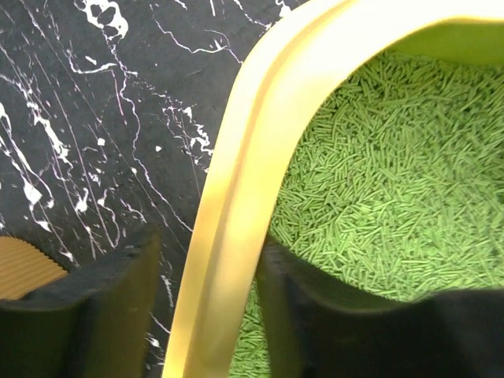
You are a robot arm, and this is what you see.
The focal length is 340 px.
- Would you say the litter box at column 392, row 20 is left or right of the gripper?
= right
